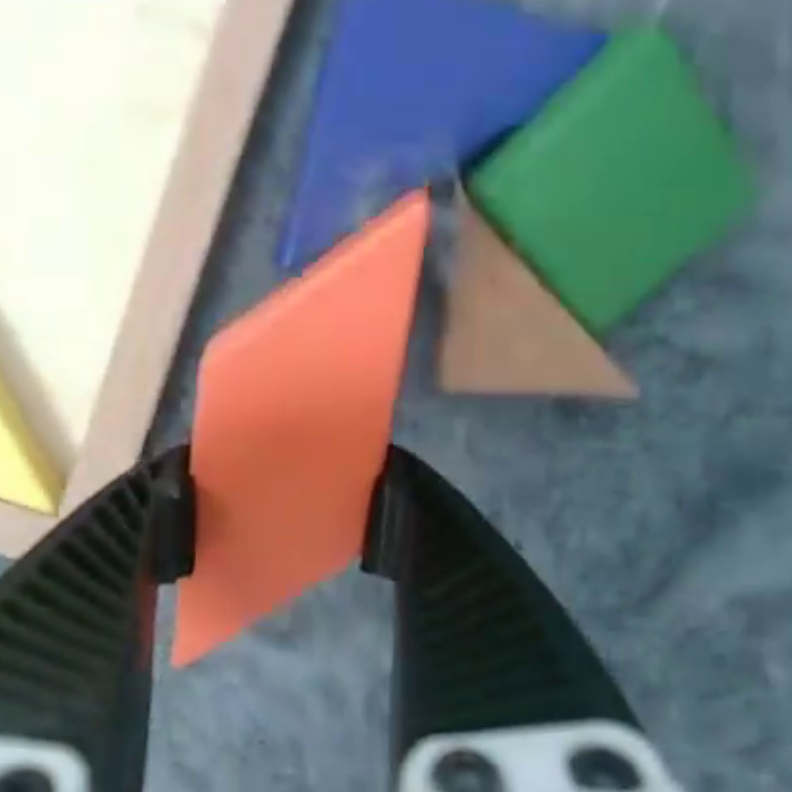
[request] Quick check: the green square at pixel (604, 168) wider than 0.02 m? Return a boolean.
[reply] True
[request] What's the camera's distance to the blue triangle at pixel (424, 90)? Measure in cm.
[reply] 13.4 cm.
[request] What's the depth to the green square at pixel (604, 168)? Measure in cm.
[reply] 13.5 cm.
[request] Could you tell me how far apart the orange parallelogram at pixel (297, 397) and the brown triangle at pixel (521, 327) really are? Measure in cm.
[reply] 4.5 cm.
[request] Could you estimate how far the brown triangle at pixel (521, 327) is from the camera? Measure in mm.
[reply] 143 mm.
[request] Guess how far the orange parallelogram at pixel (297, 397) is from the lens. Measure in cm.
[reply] 11.9 cm.
